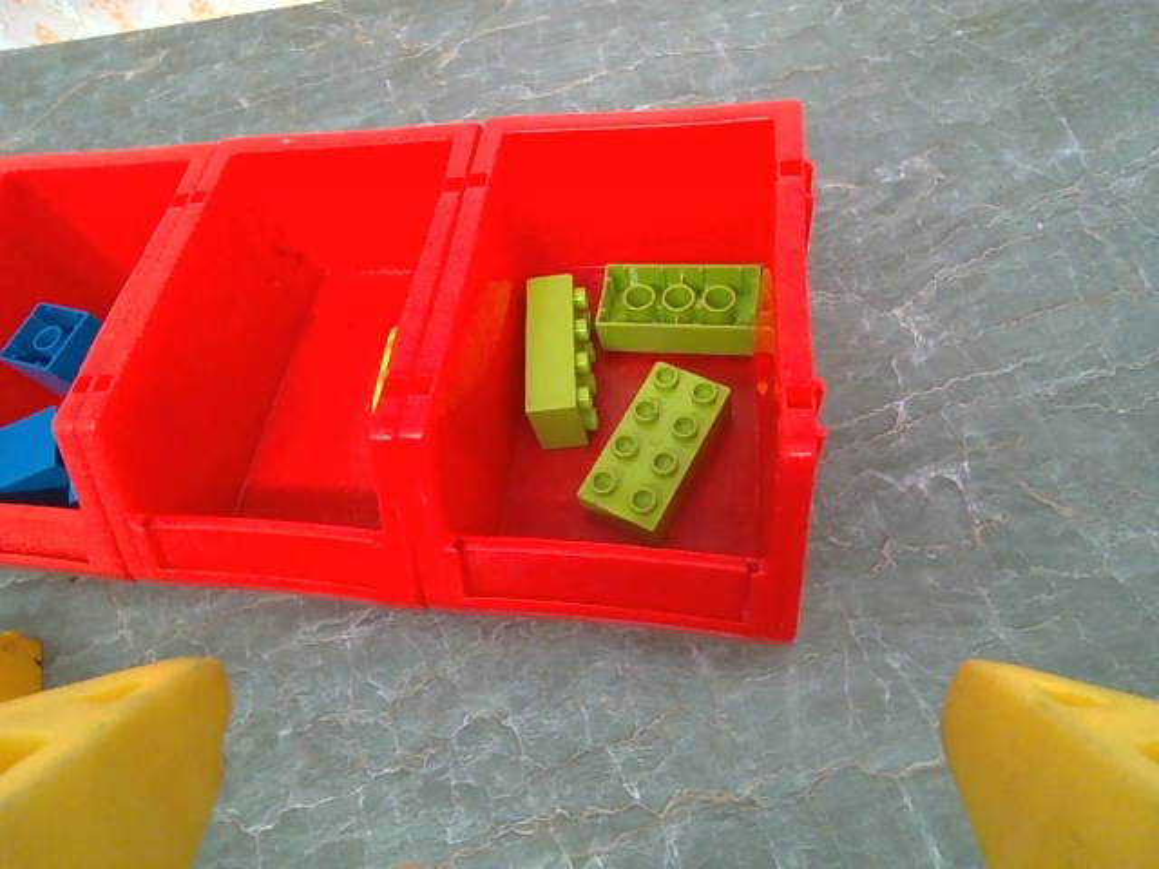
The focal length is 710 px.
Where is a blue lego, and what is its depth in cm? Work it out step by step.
Location: (49, 344)
Edges: (30, 378), (71, 307)
Apparent span = √((71 − 30)² + (378 − 307)²) = 82 px
Actual span ≈ 3.6 cm
Distance from the camera = focal length × actual span / apparent span = 710 × 3.6 / 82 = 31.2 cm
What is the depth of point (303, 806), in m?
0.24
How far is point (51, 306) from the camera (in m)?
0.32
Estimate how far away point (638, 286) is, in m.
0.29
